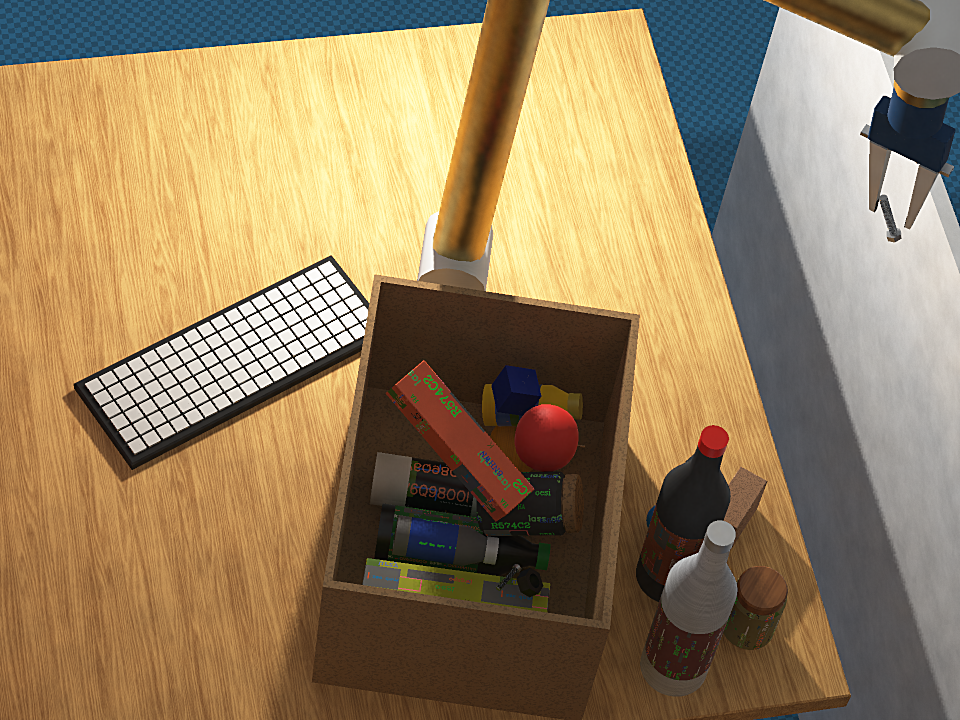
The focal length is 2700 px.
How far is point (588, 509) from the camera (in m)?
3.12
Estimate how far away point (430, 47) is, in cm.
348.2
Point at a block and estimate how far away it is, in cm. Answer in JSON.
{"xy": [516, 390], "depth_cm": 301.0}
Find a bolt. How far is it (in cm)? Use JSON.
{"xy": [889, 219], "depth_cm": 297.3}
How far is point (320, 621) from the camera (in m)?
2.85
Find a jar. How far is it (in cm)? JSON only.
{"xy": [541, 508], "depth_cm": 294.5}
